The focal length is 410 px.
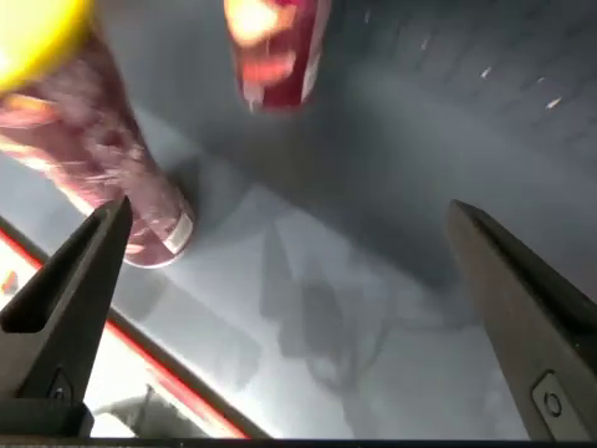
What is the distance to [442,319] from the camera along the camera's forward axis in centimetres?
29.5

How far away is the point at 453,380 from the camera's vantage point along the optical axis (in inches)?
11.03

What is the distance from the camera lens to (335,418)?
10.60 inches

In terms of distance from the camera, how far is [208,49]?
37.9 centimetres

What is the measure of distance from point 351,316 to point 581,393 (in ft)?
0.731

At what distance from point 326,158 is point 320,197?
0.036 m

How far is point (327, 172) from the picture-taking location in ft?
1.110

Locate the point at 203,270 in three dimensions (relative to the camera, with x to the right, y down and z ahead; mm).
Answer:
(-72, 35, 303)

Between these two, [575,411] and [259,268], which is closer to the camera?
[575,411]

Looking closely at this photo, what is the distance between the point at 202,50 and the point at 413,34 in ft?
0.620

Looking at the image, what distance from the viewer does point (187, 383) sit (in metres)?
0.273

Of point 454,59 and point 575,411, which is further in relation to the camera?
point 454,59

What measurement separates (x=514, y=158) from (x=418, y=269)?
0.423 feet

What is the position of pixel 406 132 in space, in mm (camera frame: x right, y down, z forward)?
(90, -78, 354)

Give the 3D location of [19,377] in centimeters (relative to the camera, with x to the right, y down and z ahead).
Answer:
(-4.6, 2.5, 6.3)

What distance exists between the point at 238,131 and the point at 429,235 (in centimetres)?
17.9

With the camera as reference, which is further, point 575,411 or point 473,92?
point 473,92

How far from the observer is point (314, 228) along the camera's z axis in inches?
12.57

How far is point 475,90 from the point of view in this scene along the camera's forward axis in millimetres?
349

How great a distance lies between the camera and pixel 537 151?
1.145ft

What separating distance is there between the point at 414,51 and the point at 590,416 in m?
0.331
